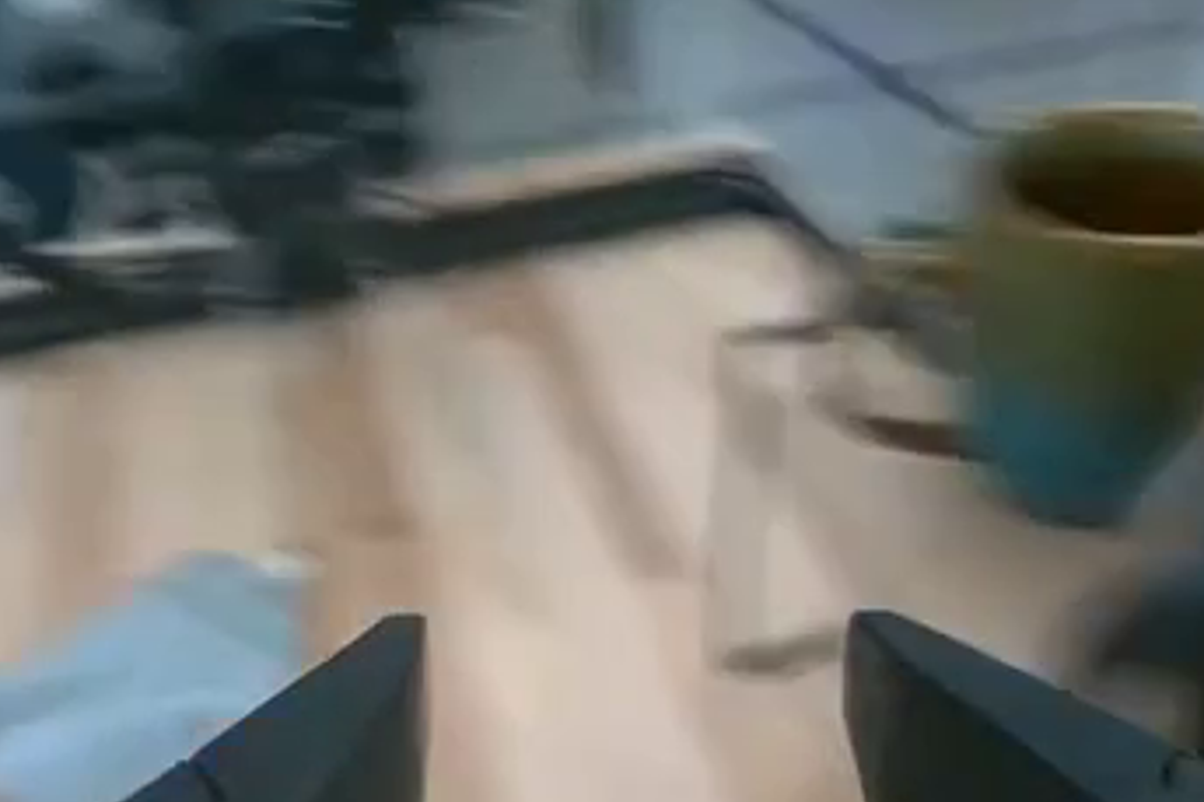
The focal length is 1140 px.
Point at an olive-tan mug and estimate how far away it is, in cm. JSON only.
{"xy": [1125, 278], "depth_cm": 29.9}
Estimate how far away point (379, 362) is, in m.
0.780
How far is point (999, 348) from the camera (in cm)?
32.9
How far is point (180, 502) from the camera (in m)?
0.672
